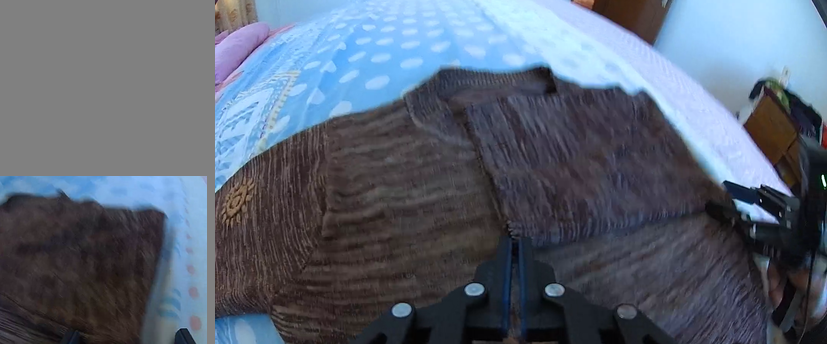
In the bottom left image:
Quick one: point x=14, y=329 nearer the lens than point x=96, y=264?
yes
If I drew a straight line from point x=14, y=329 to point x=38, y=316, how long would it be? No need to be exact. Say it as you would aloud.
twenty-three millimetres
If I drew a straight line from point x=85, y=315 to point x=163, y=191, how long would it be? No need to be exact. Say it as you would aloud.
two hundred seventy-two millimetres
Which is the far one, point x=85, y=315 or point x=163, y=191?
point x=163, y=191
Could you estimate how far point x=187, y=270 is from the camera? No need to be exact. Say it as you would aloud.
one hundred seventy-three millimetres
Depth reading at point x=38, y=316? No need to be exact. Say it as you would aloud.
one hundred thirty-nine millimetres
